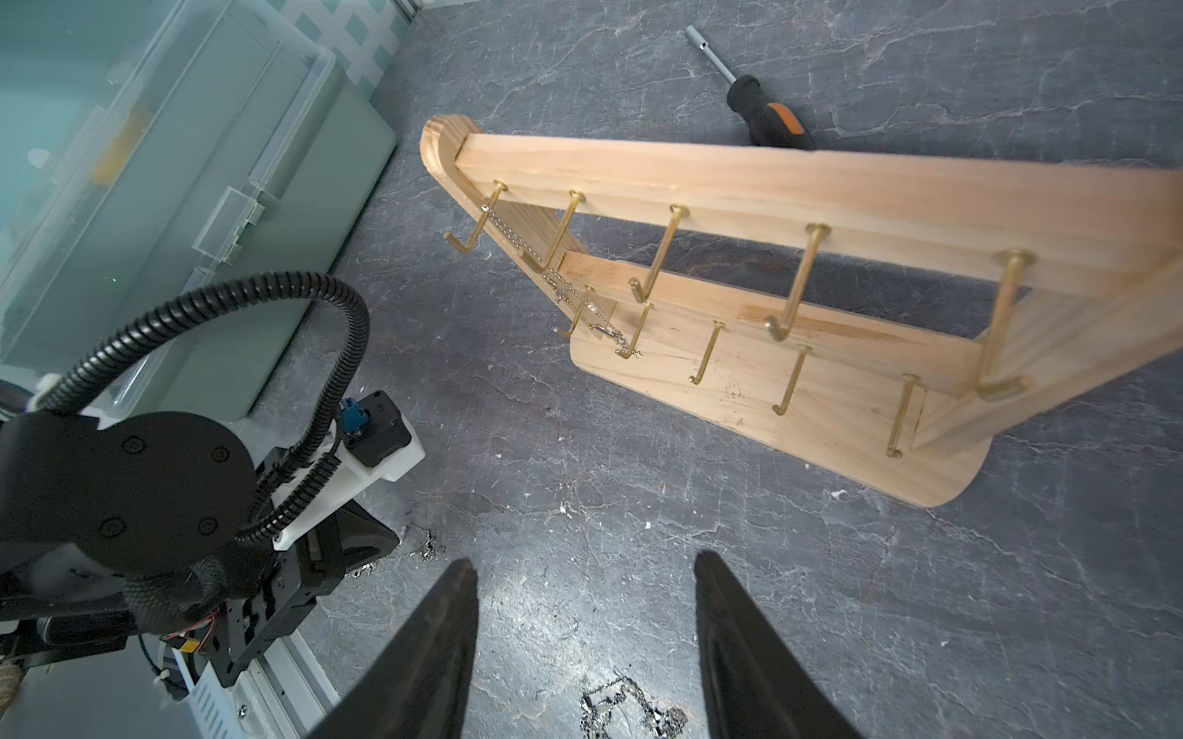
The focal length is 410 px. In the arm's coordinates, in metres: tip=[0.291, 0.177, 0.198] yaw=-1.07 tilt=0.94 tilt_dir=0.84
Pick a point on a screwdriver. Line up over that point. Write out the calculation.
Screwdriver: pixel (774, 127)
Where the gripper would land: (712, 566)
Offset right in the picture ≈ 0.079 m
Offset up in the picture ≈ 0.267 m
Picture right, in the arm's axes = (cos(yaw), sin(yaw)) = (cos(-1.07), sin(-1.07)) = (0.480, -0.877)
Picture up, in the arm's axes = (-sin(yaw), cos(yaw)) = (0.877, 0.480)
Move = offset right · picture right + offset up · picture up = 0.079 · (0.480, -0.877) + 0.267 · (0.877, 0.480) = (0.272, 0.059) m
New position = tip + move = (0.291, 0.177) + (0.272, 0.059) = (0.563, 0.236) m
Distance to move = √(0.272² + 0.059²) = 0.278 m
Already lined up (within 0.02 m)? 0.278 ≥ 0.02, so no
